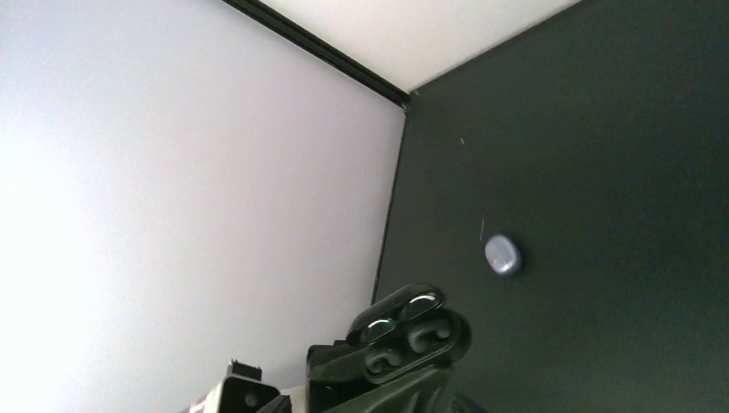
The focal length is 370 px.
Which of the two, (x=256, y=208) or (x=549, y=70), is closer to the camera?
(x=549, y=70)

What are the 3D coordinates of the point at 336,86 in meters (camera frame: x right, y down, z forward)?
(-0.056, -0.288, 0.884)

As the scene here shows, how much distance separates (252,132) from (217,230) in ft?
0.68

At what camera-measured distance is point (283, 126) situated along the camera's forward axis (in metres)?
0.79

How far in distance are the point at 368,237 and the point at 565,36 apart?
541 mm

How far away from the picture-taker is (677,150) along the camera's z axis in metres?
0.43

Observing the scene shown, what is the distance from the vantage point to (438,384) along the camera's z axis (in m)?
0.20

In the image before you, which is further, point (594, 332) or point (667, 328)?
point (594, 332)

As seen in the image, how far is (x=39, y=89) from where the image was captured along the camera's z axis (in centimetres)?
57.4

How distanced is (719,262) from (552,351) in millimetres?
200

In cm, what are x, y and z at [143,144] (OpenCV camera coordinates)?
(-37.6, -11.1, 64.3)

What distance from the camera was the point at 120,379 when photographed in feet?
1.90

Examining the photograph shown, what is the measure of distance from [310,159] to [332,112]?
13.3 cm

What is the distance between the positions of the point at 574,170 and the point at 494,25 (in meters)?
0.34

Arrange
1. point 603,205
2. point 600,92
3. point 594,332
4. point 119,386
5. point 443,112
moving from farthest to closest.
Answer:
point 443,112 > point 119,386 > point 600,92 > point 603,205 > point 594,332

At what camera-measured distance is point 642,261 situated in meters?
0.42

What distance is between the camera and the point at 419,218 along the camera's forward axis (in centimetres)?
76.0

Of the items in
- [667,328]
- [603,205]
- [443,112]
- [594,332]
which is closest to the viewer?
[667,328]

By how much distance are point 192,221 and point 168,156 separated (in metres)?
0.12

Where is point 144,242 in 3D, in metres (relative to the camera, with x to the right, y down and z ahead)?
(-0.362, 0.058, 0.622)

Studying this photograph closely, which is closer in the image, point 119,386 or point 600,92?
point 600,92

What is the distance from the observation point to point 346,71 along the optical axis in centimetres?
89.5

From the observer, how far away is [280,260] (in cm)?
74.7
